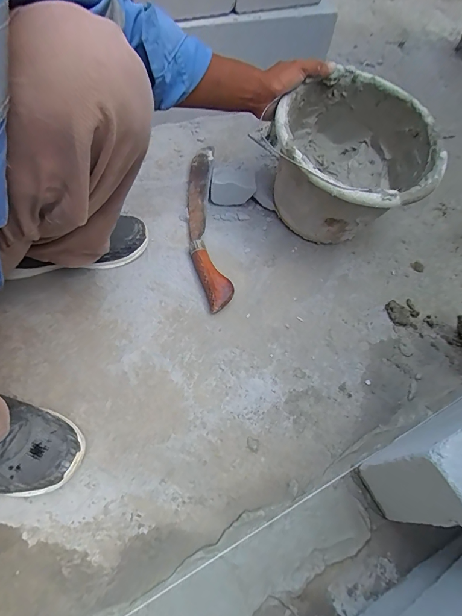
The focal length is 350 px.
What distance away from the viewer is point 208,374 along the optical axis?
557mm

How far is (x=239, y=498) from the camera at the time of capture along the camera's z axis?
18.76 inches

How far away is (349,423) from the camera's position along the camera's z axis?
536 millimetres

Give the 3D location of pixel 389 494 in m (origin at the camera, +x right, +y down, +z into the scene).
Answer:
(0.214, 0.251, 0.467)

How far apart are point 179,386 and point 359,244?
0.448 m

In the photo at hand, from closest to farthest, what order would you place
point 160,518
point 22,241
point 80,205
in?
point 80,205 < point 22,241 < point 160,518

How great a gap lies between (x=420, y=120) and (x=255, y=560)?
722mm

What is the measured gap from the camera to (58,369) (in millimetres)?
542

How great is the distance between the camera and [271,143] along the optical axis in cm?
78.8

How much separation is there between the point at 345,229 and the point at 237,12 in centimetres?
48.0

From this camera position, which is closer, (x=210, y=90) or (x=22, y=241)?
(x=22, y=241)

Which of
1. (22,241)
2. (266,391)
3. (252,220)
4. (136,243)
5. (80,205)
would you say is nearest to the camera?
(80,205)

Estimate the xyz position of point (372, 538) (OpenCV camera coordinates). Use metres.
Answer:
(0.189, 0.308, 0.463)

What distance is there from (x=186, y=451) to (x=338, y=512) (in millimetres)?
226

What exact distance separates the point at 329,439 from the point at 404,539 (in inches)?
5.97

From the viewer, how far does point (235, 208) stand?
2.327 ft

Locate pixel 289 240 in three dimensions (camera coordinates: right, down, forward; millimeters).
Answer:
(115, -133, 687)

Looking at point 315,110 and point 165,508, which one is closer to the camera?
point 165,508

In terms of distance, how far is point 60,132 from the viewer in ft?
0.859

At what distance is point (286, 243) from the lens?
2.234 ft

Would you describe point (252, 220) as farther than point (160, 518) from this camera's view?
Yes

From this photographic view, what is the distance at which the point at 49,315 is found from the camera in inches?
22.84

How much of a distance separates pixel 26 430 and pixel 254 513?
319 mm
